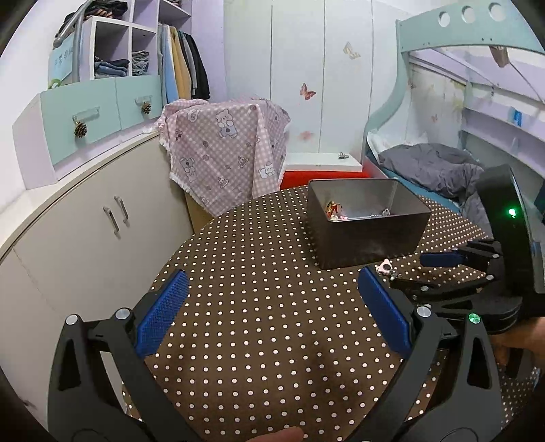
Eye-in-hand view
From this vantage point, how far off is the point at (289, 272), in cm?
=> Approx. 22 centimeters
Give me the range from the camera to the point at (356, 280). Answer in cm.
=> Approx. 21 centimeters
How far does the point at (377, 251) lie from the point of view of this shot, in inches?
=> Approx. 9 inches
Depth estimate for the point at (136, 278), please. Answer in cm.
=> Approx. 65 centimeters
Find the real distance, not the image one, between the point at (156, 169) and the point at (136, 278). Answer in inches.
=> Approx. 19 inches
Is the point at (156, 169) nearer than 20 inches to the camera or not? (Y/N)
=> N
